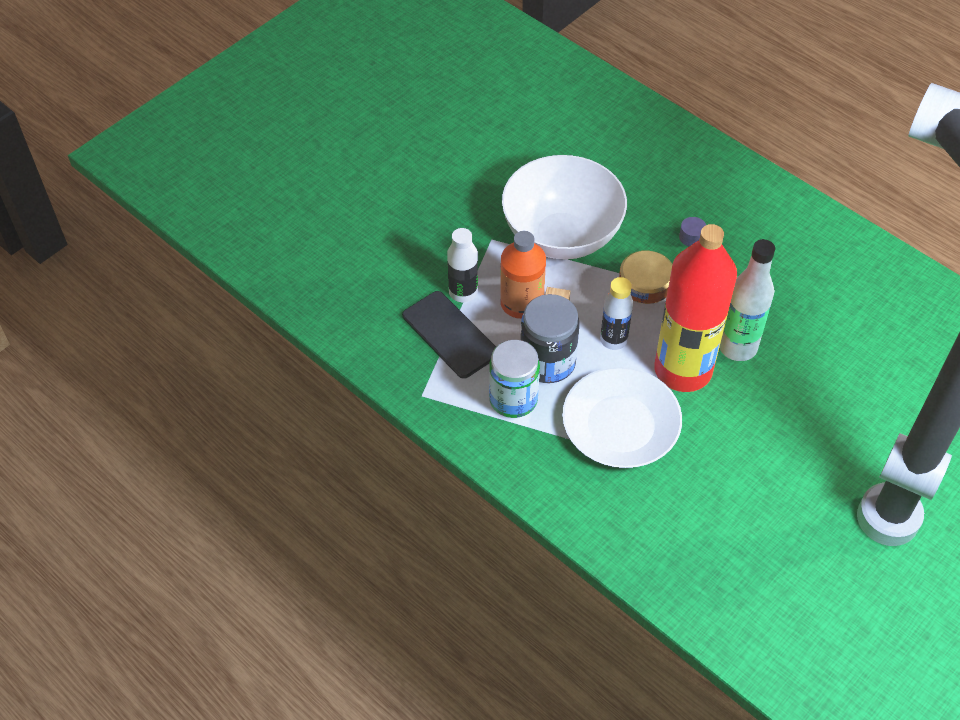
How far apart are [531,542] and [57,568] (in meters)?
0.910

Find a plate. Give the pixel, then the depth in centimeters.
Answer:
(622, 417), 193.9 centimeters

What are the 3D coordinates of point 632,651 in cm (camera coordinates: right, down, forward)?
(28.0, 53.6, 243.7)

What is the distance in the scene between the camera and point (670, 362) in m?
1.925

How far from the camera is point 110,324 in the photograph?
113.01 inches

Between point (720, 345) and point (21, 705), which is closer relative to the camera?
point (720, 345)

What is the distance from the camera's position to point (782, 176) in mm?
2215

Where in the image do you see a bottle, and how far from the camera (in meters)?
(617, 314), 1.940 meters

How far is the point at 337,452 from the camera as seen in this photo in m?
2.684

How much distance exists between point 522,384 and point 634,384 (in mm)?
191

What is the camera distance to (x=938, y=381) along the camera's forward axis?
5.125ft

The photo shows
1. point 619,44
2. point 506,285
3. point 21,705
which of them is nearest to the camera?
point 506,285

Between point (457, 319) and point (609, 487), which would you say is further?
point (457, 319)

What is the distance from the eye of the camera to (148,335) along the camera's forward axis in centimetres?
285.3

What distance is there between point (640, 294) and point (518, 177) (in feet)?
0.917

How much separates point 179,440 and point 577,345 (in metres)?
1.082

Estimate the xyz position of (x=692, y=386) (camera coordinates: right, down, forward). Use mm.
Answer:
(314, 39, 1958)

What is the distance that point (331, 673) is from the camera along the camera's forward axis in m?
2.416

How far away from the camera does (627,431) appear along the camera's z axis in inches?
75.79
